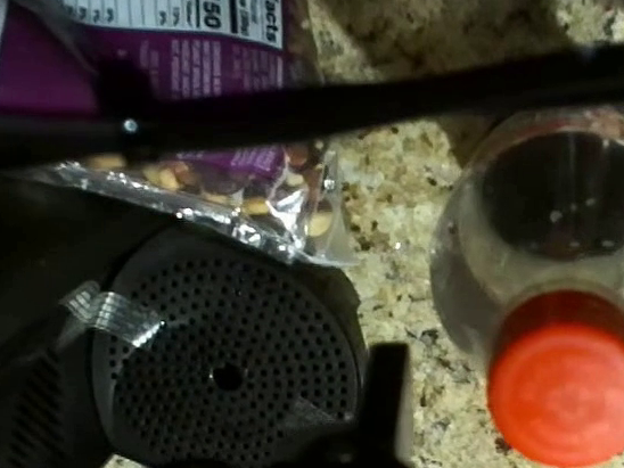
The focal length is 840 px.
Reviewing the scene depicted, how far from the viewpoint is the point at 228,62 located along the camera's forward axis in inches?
11.68

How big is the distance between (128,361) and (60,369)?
0.095 feet

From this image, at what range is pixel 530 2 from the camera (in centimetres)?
33.9

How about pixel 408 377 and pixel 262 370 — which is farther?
pixel 262 370

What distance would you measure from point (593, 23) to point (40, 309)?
9.17 inches

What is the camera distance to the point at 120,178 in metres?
0.28

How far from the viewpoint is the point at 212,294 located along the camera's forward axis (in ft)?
1.16

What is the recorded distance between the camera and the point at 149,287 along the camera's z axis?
35.6 cm

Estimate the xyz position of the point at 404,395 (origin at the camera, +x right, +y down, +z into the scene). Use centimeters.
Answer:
(1.6, 2.8, 14.5)

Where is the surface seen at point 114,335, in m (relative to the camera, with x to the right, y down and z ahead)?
(-0.080, 0.043, 0.365)

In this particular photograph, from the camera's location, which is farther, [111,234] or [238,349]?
[238,349]

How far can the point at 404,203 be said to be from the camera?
1.215ft

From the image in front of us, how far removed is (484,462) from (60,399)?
189 mm

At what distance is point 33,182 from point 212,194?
2.09 inches

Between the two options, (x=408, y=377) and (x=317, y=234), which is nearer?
(x=408, y=377)

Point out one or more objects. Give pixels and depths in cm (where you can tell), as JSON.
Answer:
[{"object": "perforated drip tray", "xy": [222, 354], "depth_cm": 36.1}, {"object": "bottle", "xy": [568, 388]}]

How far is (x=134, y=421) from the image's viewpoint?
0.38 meters

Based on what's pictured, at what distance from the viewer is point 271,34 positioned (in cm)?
31.0
